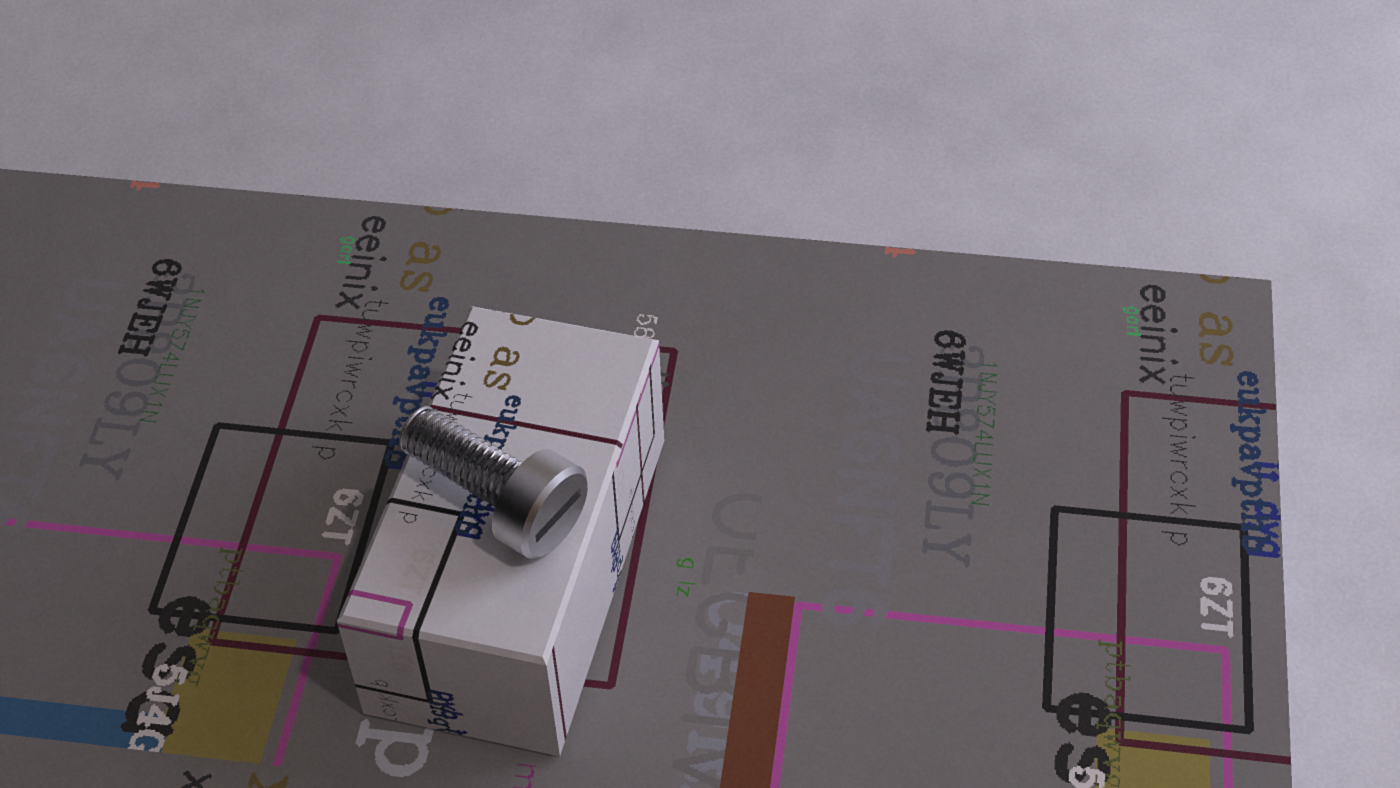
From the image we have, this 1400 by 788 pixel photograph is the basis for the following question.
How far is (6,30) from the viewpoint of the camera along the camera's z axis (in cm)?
47.1

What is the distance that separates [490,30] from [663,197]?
6.5cm

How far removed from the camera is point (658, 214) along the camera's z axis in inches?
17.00

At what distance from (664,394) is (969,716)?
79 mm

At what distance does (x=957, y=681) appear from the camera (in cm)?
32.5

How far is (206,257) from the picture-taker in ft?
1.26

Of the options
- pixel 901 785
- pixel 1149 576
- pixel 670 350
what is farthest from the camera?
pixel 670 350

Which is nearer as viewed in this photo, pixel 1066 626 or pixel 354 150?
pixel 1066 626

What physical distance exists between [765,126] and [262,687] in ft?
0.58

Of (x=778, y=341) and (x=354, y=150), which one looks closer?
(x=778, y=341)

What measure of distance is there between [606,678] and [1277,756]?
103 mm

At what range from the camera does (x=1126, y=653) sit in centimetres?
32.8

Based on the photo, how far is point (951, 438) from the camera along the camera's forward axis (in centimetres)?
35.5

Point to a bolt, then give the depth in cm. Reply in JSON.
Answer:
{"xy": [502, 481], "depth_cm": 30.3}

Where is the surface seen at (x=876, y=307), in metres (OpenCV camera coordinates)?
(0.031, -0.015, 0.373)

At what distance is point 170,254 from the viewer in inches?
15.15

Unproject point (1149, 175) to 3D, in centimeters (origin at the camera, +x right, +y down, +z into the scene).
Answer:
(9.3, -4.5, 43.6)

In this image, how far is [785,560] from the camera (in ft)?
1.12
